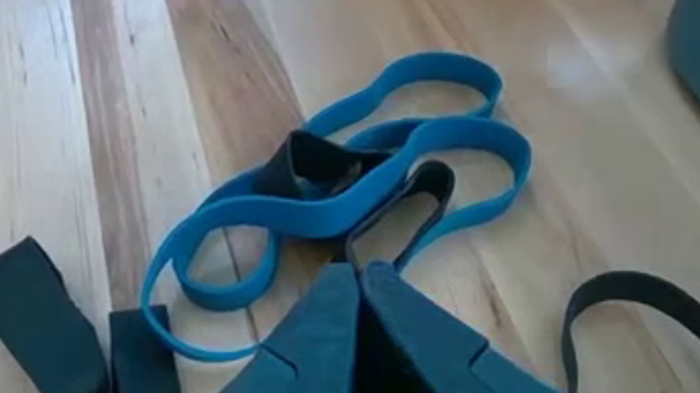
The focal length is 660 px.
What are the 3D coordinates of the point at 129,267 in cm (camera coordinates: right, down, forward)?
(-7.9, 2.6, 23.2)

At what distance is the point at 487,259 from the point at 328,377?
0.606 feet

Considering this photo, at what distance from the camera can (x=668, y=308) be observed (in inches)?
9.01

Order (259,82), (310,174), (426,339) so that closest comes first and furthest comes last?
(426,339)
(310,174)
(259,82)

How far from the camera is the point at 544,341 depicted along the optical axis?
0.752ft

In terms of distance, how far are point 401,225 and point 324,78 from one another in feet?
0.262

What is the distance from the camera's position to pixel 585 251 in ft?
0.818

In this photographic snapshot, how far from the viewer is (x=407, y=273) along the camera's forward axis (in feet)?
0.783

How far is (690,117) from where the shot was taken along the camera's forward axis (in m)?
0.286

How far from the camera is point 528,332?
9.08 inches

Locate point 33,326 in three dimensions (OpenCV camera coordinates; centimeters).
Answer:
(-9.8, 4.0, 19.8)

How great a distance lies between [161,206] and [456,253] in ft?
0.365

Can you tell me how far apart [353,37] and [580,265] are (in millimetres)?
138

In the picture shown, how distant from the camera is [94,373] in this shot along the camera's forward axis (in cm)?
19.5

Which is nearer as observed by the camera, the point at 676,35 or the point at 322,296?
the point at 322,296

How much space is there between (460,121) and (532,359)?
92mm

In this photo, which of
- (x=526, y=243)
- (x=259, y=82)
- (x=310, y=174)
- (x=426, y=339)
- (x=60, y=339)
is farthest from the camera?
(x=259, y=82)

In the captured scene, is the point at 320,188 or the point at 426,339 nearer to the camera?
the point at 426,339

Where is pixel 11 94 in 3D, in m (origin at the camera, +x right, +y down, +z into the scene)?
(-0.145, -0.044, 0.270)

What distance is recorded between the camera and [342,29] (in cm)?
30.2

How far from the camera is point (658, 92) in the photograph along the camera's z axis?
0.293 metres

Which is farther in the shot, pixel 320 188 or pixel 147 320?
pixel 320 188

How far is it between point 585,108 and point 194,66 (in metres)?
0.169
